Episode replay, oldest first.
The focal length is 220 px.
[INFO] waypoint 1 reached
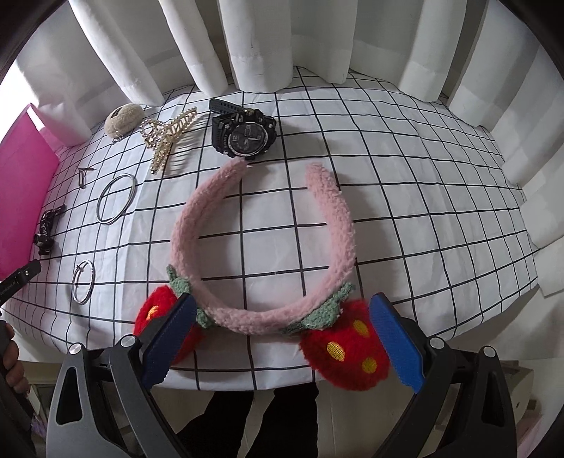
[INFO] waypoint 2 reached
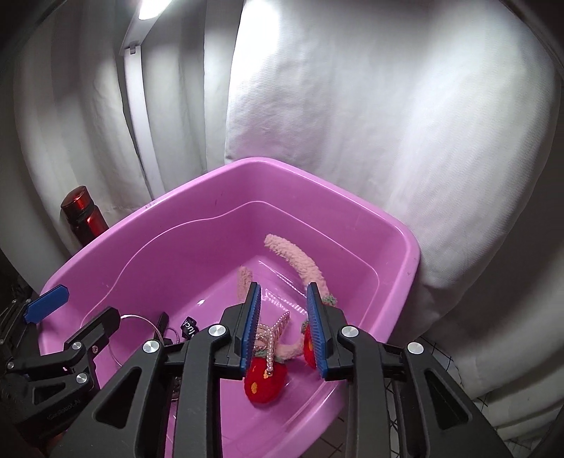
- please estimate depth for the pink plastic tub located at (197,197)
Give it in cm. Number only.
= 24.6
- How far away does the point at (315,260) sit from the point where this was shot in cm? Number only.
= 30.1
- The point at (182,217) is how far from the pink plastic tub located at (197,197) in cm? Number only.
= 3.0
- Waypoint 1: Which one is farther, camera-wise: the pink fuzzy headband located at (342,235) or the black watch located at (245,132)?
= black watch
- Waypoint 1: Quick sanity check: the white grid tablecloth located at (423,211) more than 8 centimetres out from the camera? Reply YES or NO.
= YES.
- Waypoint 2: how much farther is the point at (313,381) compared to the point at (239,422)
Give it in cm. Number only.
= 4.6
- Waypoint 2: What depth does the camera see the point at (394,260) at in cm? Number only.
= 19.3
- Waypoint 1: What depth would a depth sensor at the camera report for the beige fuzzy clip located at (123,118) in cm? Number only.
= 22.6
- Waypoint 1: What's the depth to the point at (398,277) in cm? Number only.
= 16.5
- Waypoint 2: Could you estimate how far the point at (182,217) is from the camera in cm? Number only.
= 24.2
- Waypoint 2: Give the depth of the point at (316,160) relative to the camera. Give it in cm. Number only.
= 27.7
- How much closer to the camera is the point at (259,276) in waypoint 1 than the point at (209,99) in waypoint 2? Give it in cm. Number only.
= 12.3
